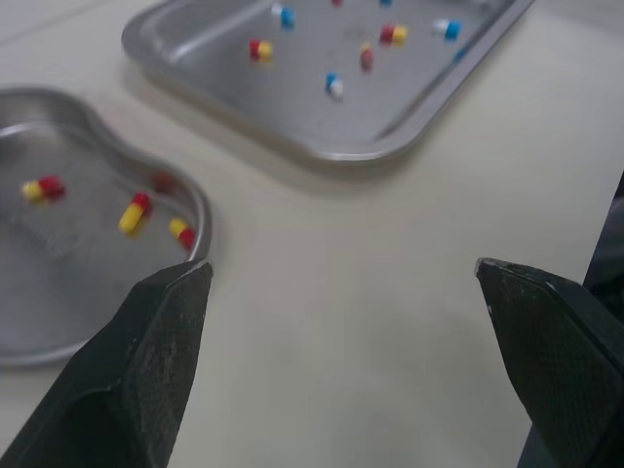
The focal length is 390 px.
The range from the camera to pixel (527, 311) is 80 mm.
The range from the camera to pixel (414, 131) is 209 mm.
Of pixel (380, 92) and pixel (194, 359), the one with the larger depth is pixel (380, 92).
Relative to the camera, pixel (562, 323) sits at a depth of 69 mm.
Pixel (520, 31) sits 322 mm from the camera.
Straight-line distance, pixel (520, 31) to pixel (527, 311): 333 mm.
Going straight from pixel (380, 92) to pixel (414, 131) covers 72 mm.
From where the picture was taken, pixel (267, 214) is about 198 mm away.
